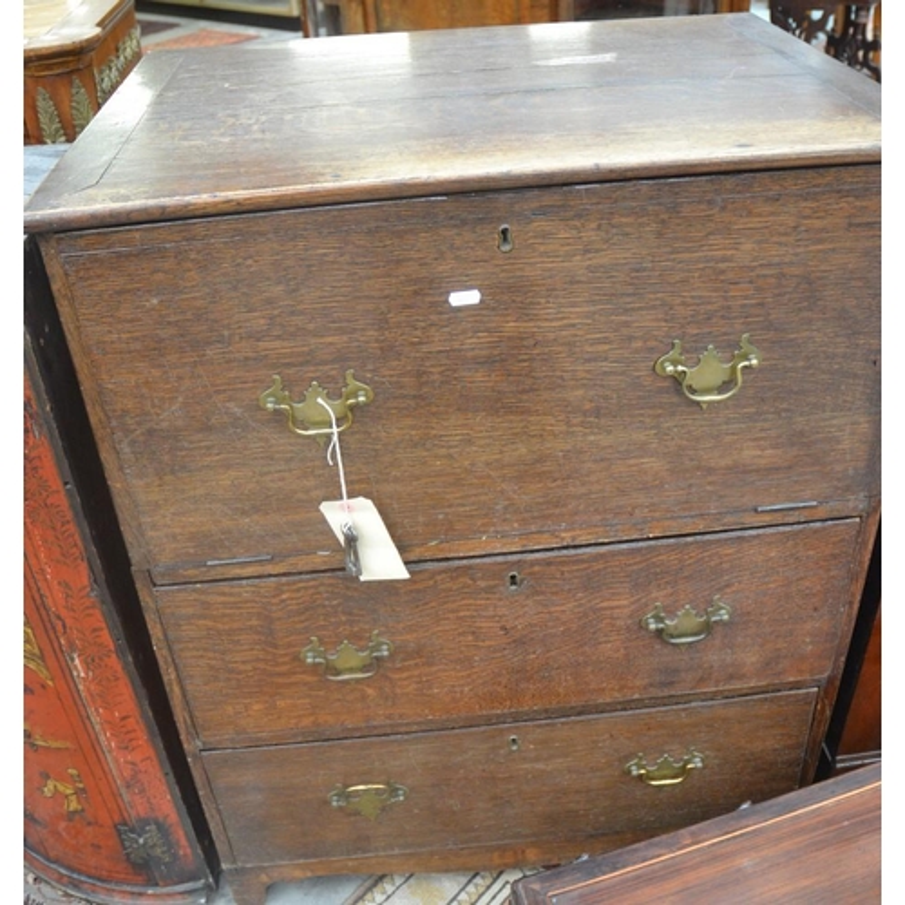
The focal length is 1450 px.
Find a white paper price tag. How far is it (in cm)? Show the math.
Pixel: (368, 538)
Edge pixels: (339, 500), (397, 580)
Size in pixels = √((397 − 339)² + (580 − 500)²) = 99 px
Physical size ≈ 9.0 cm
Depth = focal length × physical size / size in pixels = 1450 × 9.0 / 99 = 131.8 cm
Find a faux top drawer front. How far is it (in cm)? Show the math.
Pixel: (485, 370)
Edge pixels: (95, 399), (876, 333)
Size in pixels = √((876 − 95)² + (399 − 333)²) = 784 px
Physical size ≈ 68.5 cm
Depth = focal length × physical size / size in pixels = 1450 × 68.5 / 784 = 126.7 cm
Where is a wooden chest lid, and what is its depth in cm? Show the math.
Pixel: (453, 116)
Edge pixels: (62, 160), (873, 87)
Size in pixels = √((873 − 62)² + (160 − 87)²) = 814 px
Physical size ≈ 73.7 cm
Depth = focal length × physical size / size in pixels = 1450 × 73.7 / 814 = 131.3 cm
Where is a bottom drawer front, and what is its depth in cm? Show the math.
Pixel: (507, 779)
Edge pixels: (225, 811), (806, 741)
Size in pixels = √((806 − 225)² + (811 − 741)²) = 585 px
Physical size ≈ 62.0 cm
Depth = focal length × physical size / size in pixels = 1450 × 62.0 / 585 = 153.7 cm
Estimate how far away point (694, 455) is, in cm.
133.6
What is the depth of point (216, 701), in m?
1.442
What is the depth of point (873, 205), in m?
1.225
